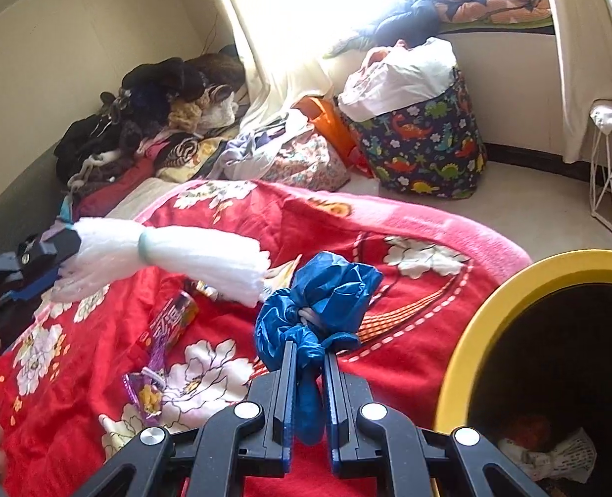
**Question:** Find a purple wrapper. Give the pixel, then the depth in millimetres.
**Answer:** (149,392), 210 millimetres

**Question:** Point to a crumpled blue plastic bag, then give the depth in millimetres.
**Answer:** (315,297), 129 millimetres

